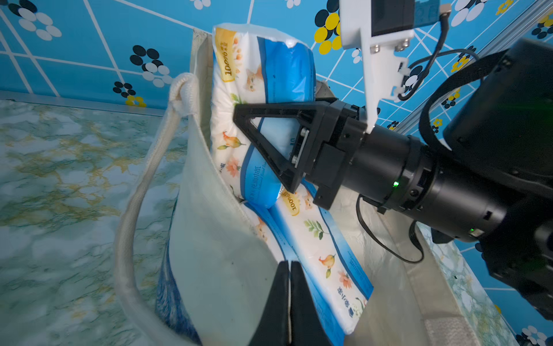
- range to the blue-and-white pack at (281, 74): 0.144 m
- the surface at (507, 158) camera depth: 0.106 m
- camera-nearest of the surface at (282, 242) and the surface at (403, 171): the surface at (403, 171)
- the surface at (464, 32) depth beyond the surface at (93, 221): 0.270 m
